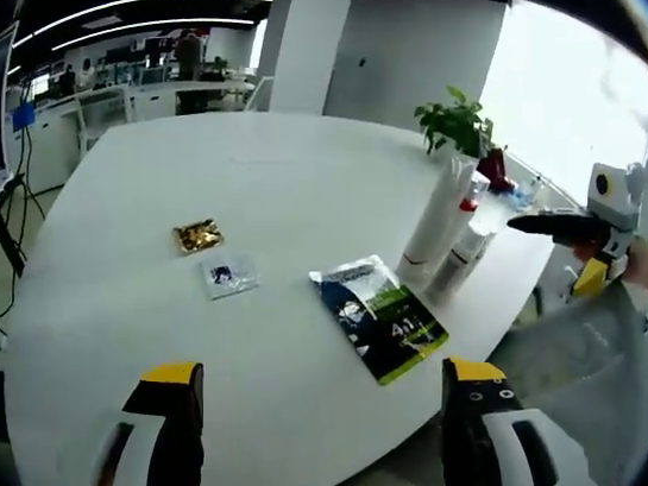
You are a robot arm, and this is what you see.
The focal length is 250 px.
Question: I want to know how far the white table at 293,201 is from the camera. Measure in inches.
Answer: Its depth is about 17.4 in.

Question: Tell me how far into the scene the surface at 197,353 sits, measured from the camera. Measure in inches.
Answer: Looks like 7.9 in.

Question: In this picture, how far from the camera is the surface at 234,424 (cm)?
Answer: That's 15.8 cm.

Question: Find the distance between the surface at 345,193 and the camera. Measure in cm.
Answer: Maybe 51.2 cm.

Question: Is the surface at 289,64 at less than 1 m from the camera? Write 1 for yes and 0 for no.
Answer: 0

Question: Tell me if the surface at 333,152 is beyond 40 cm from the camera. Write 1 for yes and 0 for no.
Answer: 1

